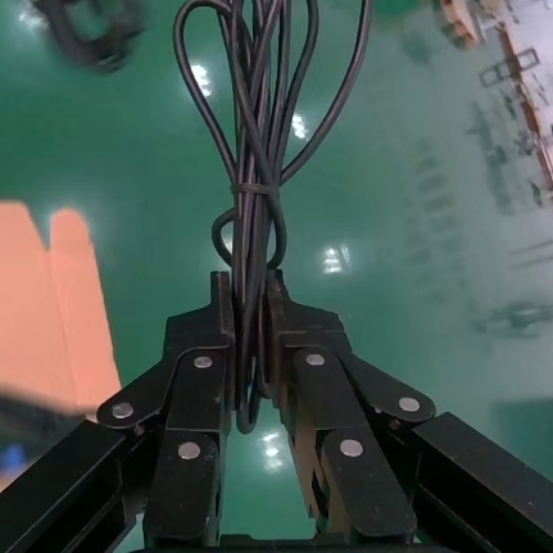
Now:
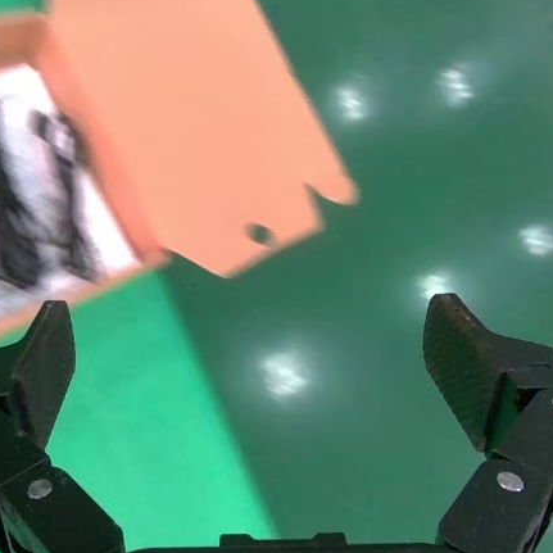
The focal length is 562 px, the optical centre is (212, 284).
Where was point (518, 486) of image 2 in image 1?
on the gripper
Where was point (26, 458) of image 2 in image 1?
on the gripper
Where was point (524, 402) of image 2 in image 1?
on the gripper
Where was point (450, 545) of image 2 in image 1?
on the gripper
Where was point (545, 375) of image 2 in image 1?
on the gripper
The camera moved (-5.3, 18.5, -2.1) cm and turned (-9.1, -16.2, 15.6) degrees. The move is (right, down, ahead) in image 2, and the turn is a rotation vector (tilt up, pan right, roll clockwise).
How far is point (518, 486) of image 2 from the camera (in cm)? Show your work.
Match in image 1: it moves with the camera, so can't triangulate
Depth by eye ≈ 7.8 cm
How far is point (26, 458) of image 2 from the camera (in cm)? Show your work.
Match in image 1: it moves with the camera, so can't triangulate
Depth by eye ≈ 8.8 cm
